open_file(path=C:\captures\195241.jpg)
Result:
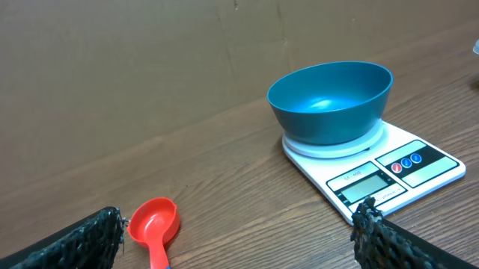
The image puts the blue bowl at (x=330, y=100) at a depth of 41.7 cm.
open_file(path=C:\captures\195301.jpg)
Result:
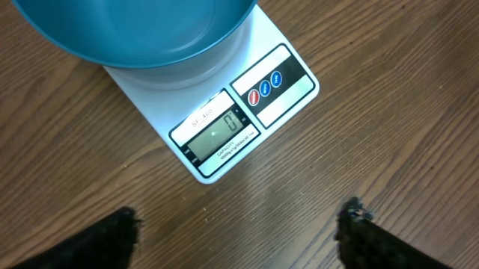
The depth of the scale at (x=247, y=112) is 23.0 cm.
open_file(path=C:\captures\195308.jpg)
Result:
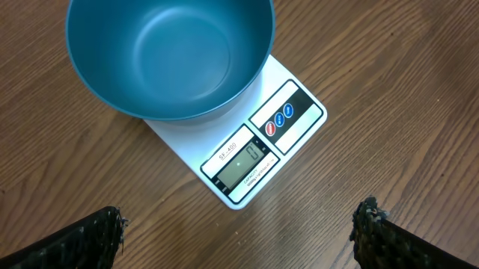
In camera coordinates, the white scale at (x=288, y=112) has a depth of 26.7 cm.
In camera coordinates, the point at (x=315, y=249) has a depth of 25.9 cm.
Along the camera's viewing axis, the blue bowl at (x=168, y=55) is 25.6 cm out.
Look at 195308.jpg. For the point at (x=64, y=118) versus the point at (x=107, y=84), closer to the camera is the point at (x=107, y=84).
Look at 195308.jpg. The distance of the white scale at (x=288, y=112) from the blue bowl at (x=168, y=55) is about 14.2 cm.
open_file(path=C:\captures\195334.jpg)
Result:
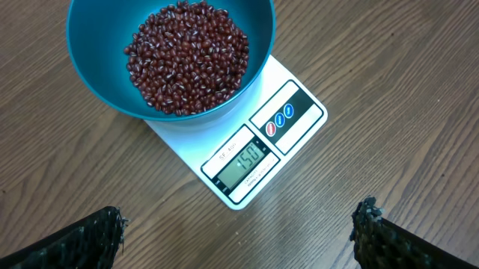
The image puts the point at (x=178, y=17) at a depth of 24.9 cm.
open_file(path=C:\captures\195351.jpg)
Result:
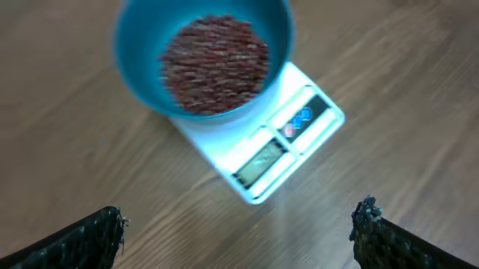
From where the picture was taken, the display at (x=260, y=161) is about 27.8 cm away.
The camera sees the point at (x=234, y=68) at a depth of 26.1 cm.
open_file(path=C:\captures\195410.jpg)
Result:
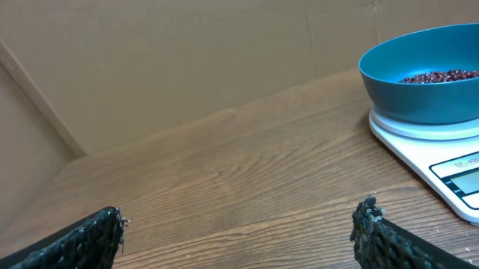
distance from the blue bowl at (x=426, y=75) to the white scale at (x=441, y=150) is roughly 13.5 cm
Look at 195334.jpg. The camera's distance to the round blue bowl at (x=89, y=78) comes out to 18.8 cm.
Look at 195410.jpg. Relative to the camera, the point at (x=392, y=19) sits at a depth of 53.1 cm.
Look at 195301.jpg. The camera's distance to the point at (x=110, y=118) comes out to 23.9 cm.
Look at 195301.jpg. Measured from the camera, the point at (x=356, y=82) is 25.9 cm away.
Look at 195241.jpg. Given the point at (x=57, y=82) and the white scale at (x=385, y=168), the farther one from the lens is the point at (x=57, y=82).
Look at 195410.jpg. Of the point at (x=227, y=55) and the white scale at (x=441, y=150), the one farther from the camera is the point at (x=227, y=55).
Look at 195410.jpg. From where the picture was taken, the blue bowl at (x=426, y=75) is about 33.9 cm away.
